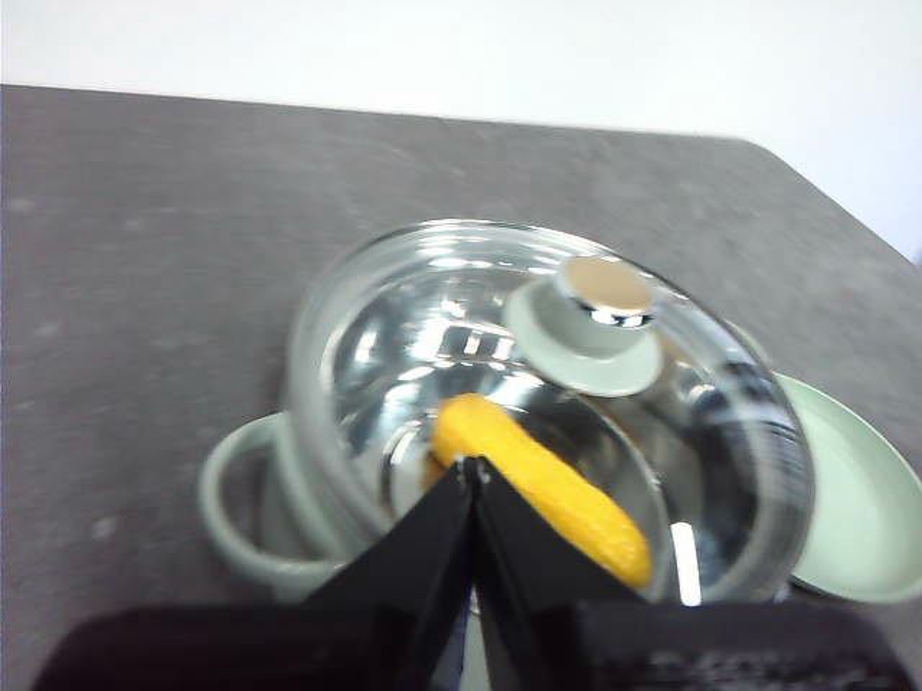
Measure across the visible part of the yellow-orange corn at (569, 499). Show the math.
True size ≈ 12.7 cm
Endpoints: (436, 413), (650, 551)
Size in the image = √((650 - 436)² + (551 - 413)²) = 255 px
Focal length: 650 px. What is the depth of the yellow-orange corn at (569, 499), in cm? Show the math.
Depth = focal length · true size / size in the image = 650 · 12.7 / 255 = 32.4 cm
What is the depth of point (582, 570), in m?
0.09
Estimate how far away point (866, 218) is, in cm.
129.0
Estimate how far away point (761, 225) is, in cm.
81.5
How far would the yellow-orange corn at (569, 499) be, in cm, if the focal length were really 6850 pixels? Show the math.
Depth = focal length · true size / size in the image = 6850 · 12.7 / 255 = 341.2 cm
